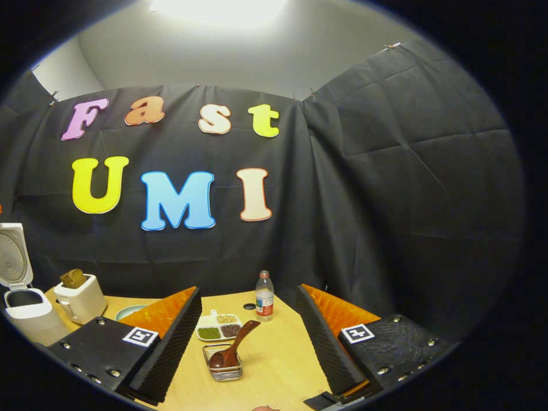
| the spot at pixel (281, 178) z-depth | 1.021 m. |
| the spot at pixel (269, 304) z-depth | 0.542 m. |
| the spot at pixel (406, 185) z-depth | 0.611 m. |
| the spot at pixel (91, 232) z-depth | 0.549 m. |
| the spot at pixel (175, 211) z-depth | 0.765 m. |
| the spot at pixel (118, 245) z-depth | 0.619 m. |
